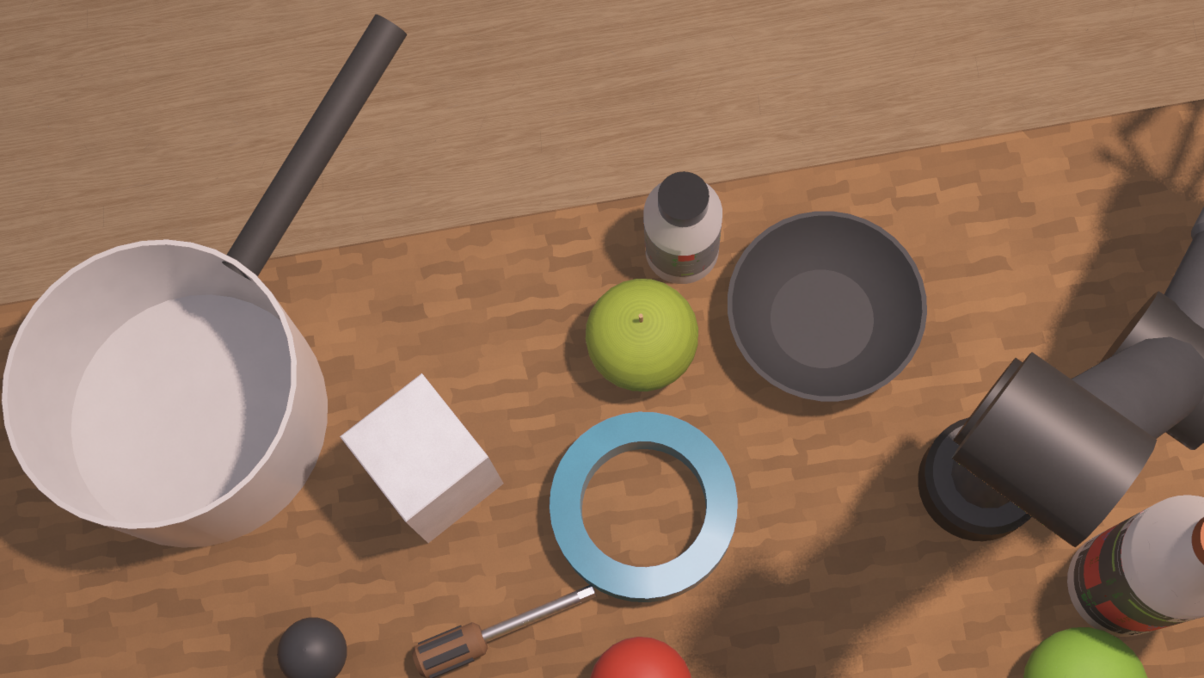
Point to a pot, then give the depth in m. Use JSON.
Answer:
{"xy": [183, 364], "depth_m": 0.973}

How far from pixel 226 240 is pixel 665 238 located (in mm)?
952

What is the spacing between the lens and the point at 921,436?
3.102ft

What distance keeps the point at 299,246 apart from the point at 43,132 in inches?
13.42

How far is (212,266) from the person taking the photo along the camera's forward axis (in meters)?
0.923

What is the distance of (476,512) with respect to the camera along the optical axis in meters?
0.944

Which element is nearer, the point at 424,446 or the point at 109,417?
the point at 424,446

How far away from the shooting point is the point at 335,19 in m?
1.810

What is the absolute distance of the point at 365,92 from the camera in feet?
2.960

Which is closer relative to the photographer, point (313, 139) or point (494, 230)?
point (313, 139)

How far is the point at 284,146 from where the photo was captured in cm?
176.9

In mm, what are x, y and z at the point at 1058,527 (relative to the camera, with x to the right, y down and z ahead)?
(180, 74, 605)

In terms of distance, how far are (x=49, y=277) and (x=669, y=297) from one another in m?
1.058

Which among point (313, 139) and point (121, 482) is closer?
point (313, 139)

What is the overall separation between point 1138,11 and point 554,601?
3.937 ft

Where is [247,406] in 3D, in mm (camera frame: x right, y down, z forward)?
(-223, 42, 964)

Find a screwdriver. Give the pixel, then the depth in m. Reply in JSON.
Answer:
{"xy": [475, 639], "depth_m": 0.903}

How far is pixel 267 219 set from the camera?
894 millimetres

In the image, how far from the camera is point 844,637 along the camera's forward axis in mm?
915
